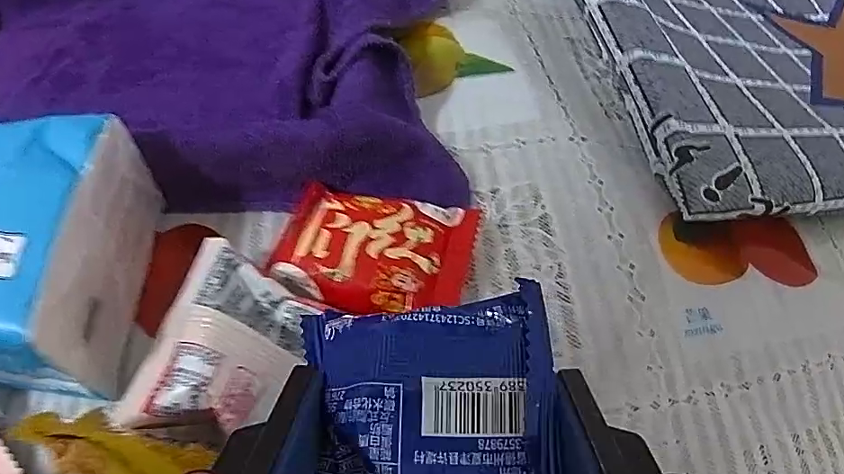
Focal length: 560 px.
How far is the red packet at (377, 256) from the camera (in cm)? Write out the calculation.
Real size ≈ 6.4 cm
Edge pixels: (278, 242), (470, 269)
Apparent size = √((470 − 278)² + (269 − 242)²) = 194 px
Distance = focal length × real size / apparent size = 560 × 6.4 / 194 = 18.5 cm
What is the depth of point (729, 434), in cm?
16.0
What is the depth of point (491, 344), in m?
0.109
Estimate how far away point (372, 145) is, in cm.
19.2
